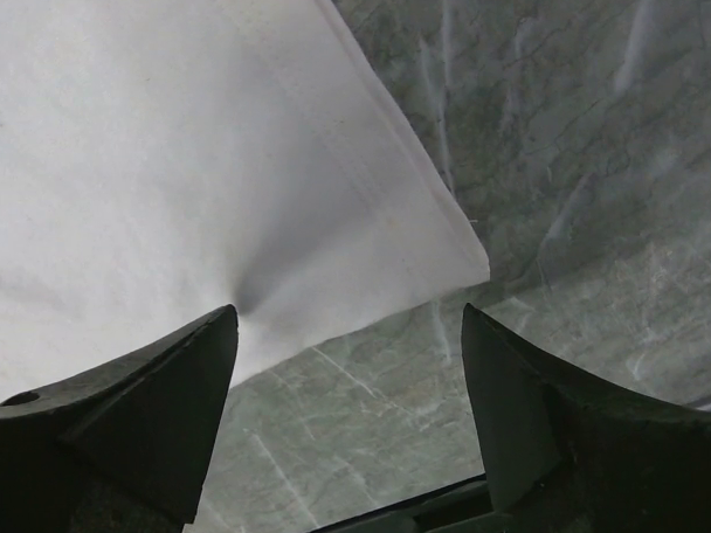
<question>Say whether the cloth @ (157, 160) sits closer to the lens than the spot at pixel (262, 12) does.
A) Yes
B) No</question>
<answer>B)</answer>
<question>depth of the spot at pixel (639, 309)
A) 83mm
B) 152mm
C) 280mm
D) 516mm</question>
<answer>B)</answer>
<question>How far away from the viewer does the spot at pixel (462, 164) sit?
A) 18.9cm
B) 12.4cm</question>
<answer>B)</answer>
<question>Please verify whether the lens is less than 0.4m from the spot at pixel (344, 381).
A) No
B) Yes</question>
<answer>B)</answer>
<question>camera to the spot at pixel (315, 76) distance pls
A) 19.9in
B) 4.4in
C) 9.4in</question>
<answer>B)</answer>
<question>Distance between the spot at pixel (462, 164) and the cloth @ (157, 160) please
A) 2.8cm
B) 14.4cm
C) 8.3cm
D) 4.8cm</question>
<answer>C)</answer>
